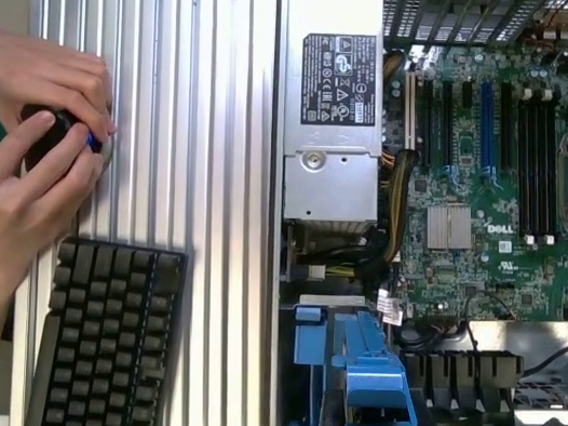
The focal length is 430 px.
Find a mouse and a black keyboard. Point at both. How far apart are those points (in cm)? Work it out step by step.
Mouse: at (65, 120), depth ~ 39.9 cm
Black keyboard: at (92, 415), depth ~ 39.7 cm
Offset in the image plane ~ 28.1 cm
Depth offset = 39.9 - 39.7 = 0.2 cm
Total distance = sqrt(offset in the image plane**2 + depth offset**2) = sqrt(28.1**2 + 0.2**2) = 28.1 cm
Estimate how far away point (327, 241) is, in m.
0.400
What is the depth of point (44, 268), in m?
0.435
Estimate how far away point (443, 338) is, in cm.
43.1
